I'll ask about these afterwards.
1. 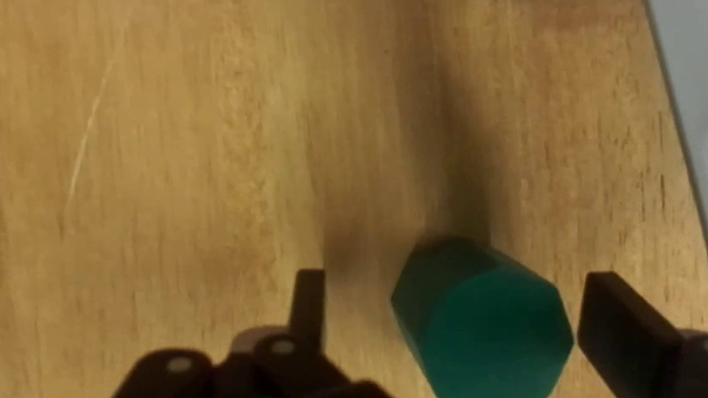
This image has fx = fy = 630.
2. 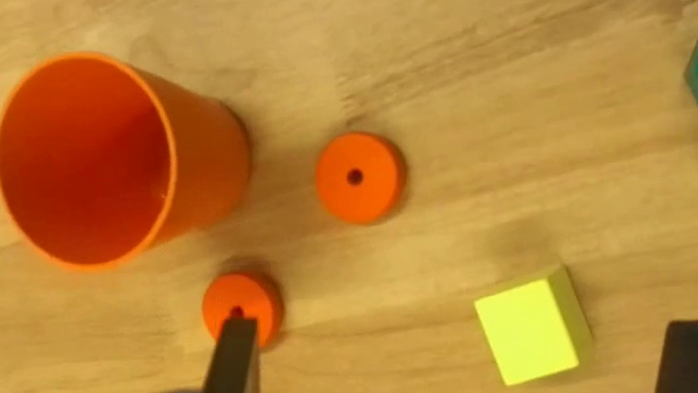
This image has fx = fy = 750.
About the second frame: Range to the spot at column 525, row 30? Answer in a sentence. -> The depth of the spot at column 525, row 30 is 29.5 centimeters.
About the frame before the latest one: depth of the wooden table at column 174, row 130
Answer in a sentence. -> The distance between the camera and the wooden table at column 174, row 130 comes out to 17.7 centimeters.
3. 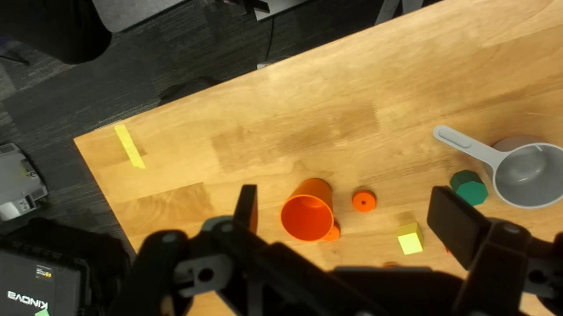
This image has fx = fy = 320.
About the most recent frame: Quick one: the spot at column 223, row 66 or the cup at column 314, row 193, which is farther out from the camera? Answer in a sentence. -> Comparing how far the cup at column 314, row 193 and the spot at column 223, row 66 are from the camera, the farther is the spot at column 223, row 66.
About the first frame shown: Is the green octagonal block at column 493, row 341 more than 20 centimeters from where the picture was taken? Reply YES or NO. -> NO.
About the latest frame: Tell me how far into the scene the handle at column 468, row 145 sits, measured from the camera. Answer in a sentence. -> The range from the camera to the handle at column 468, row 145 is 39.5 centimeters.
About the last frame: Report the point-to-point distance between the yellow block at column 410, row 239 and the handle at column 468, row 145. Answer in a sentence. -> distance from the yellow block at column 410, row 239 to the handle at column 468, row 145 is roughly 17.0 centimeters
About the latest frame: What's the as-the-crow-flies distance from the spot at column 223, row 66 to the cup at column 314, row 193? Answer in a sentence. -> Measured in 3D, the distance from the spot at column 223, row 66 to the cup at column 314, row 193 is 95.4 centimeters.
